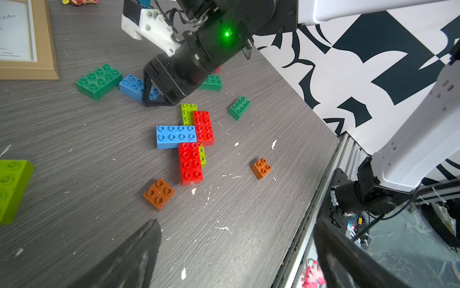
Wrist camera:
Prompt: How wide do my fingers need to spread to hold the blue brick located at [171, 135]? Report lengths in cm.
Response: 3.6 centimetres or so.

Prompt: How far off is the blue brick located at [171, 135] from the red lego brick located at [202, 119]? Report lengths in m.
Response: Straight line: 0.068 metres.

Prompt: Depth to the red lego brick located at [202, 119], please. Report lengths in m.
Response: It's roughly 0.312 metres from the lens.

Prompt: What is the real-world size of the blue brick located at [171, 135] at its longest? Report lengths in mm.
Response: around 64 millimetres

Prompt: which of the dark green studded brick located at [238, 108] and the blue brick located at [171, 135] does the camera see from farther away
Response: The farther one is the dark green studded brick.

